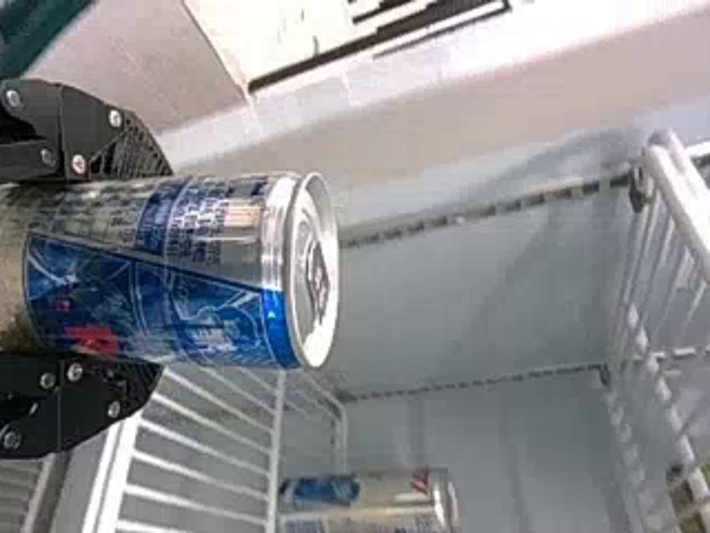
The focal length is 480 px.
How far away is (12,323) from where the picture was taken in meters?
0.13

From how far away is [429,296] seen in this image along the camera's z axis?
370mm

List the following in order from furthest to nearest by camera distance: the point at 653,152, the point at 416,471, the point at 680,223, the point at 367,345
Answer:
the point at 367,345
the point at 416,471
the point at 653,152
the point at 680,223

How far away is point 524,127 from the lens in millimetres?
242

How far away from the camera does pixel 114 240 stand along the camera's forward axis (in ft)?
0.40

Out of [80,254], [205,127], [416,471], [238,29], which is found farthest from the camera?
[238,29]

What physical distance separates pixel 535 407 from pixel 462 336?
0.503ft

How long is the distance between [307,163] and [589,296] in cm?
24.6

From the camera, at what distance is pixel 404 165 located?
26.0 centimetres

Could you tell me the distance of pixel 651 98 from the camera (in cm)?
23.0

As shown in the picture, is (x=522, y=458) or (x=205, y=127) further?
(x=522, y=458)

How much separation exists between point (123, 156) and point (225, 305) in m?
0.07

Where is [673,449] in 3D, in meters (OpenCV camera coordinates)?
(0.204, 0.118, 0.320)

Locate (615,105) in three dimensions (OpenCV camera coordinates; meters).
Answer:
(0.123, -0.076, 0.233)

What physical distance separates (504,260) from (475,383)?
0.23 meters

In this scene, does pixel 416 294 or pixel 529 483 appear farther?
pixel 529 483

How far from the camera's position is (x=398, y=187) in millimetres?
273

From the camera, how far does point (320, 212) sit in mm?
140

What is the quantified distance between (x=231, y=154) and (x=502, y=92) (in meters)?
0.14

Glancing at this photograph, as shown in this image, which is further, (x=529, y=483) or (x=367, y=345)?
(x=529, y=483)

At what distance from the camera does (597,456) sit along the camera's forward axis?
0.48 meters

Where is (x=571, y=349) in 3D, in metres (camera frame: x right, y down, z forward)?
(0.199, 0.077, 0.455)

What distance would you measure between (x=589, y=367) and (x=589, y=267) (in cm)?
18.6
